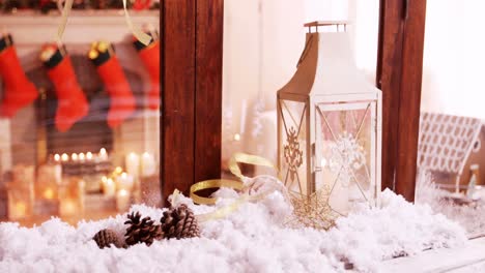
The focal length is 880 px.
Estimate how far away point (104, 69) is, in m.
1.422
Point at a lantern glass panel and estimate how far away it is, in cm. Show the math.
Pixel: (346, 153)
Opposite edges: (345, 103), (346, 212)
Size in pixels = √((346 - 345)² + (212 - 103)²) = 109 px
True size ≈ 18.2 cm
Distance from the camera = focal length × true size / size in pixels = 880 × 18.2 / 109 = 146.9 cm
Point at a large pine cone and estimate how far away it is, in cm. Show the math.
Pixel: (142, 230)
Opposite edges: (124, 223), (163, 236)
Size in pixels = √((163 - 124)² + (236 - 223)²) = 41 px
True size ≈ 6.0 cm
Distance from the camera = focal length × true size / size in pixels = 880 × 6.0 / 41 = 128.8 cm
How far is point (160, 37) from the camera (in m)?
1.453
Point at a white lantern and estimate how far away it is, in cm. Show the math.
Pixel: (331, 122)
Opposite edges: (322, 23), (337, 213)
Size in pixels = √((337 - 322)² + (213 - 23)²) = 191 px
True size ≈ 31.7 cm
Distance from the camera = focal length × true size / size in pixels = 880 × 31.7 / 191 = 146.1 cm
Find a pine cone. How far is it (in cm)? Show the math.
Pixel: (179, 223)
Opposite edges: (160, 220), (198, 226)
Size in pixels = √((198 - 160)² + (226 - 220)²) = 38 px
True size ≈ 5.9 cm
Distance from the camera = focal length × true size / size in pixels = 880 × 5.9 / 38 = 136.6 cm
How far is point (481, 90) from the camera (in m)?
1.949
